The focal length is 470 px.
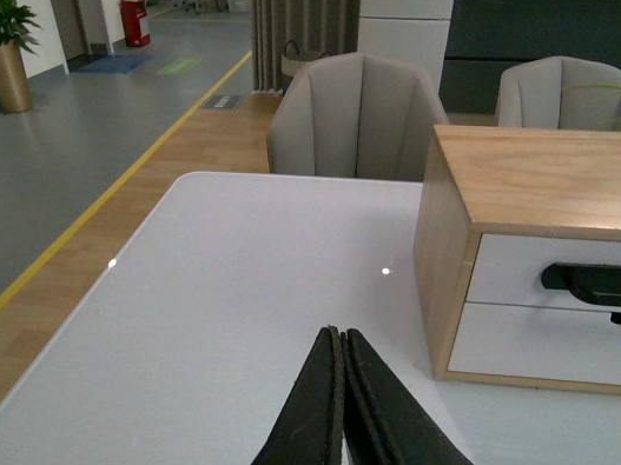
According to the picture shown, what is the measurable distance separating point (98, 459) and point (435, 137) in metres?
0.529

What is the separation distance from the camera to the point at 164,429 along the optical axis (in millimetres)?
473

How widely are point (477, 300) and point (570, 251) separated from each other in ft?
0.304

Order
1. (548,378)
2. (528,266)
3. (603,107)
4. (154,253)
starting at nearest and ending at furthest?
(528,266), (548,378), (154,253), (603,107)

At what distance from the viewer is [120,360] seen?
0.549 meters

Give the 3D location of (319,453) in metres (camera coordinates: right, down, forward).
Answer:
(0.001, 0.031, 0.064)

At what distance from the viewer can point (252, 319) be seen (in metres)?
0.620

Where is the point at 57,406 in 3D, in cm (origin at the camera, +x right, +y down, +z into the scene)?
(-27.3, 18.8, 49.0)

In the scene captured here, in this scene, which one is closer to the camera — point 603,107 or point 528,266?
point 528,266

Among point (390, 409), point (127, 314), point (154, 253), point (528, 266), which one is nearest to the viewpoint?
point (390, 409)

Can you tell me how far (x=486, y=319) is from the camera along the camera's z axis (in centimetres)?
47.1

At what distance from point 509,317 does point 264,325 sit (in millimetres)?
297

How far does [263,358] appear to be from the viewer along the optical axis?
0.561m

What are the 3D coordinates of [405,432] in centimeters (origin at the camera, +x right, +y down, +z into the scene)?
(1.4, 2.9, 6.8)

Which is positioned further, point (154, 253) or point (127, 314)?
point (154, 253)

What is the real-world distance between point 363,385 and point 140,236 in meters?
0.774

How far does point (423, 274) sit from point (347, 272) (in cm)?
12.8

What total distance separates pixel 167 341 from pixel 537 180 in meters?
0.464

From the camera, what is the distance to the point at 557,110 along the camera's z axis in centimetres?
119.5

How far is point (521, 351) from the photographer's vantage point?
491 millimetres

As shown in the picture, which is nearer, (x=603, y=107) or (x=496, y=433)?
(x=496, y=433)

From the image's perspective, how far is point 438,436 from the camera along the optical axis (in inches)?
2.71

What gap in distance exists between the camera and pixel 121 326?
23.64 inches
